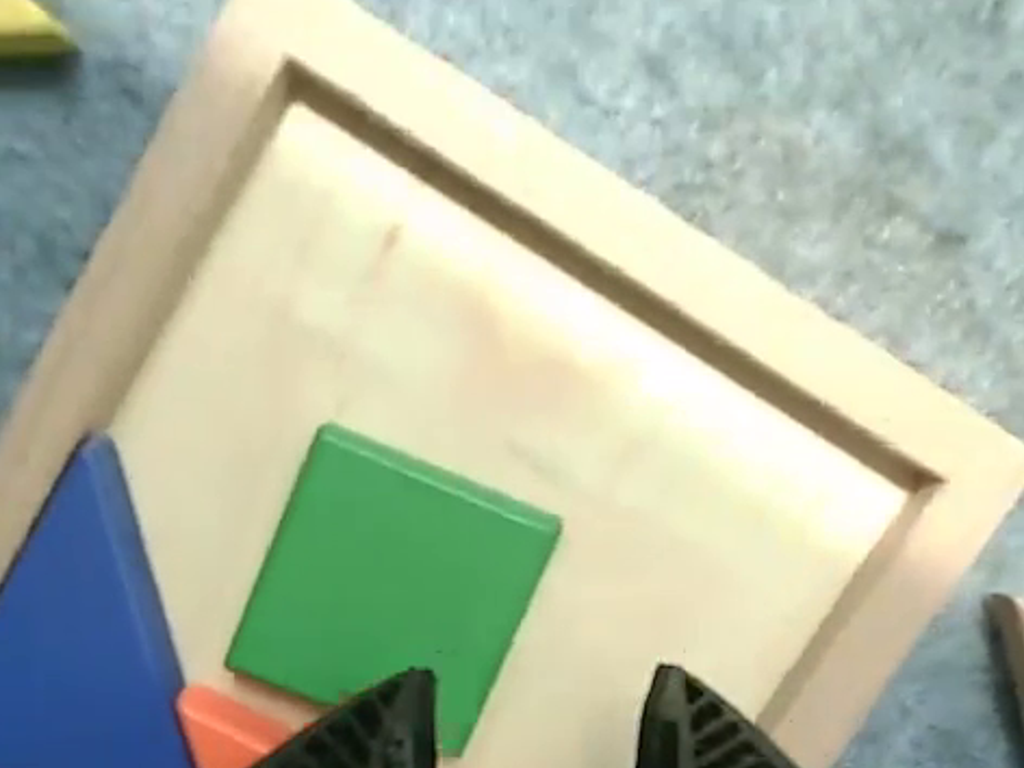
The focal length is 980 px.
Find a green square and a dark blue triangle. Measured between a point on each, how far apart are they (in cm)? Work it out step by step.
Green square: at (395, 582), depth ≈ 13.1 cm
Dark blue triangle: at (53, 688), depth ≈ 13.3 cm
Gap in the image plane ≈ 4.9 cm
Depth gap = 13.3 - 13.1 = 0.2 cm
Straight-line distance = sqrt(gap in the image plane^2 + depth gap^2) = sqrt(4.9^2 + 0.2^2) = 4.9 cm
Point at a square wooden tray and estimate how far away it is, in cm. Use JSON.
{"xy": [651, 272], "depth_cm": 12.6}
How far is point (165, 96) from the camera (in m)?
0.13
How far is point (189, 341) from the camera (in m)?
0.13
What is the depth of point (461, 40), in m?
0.13
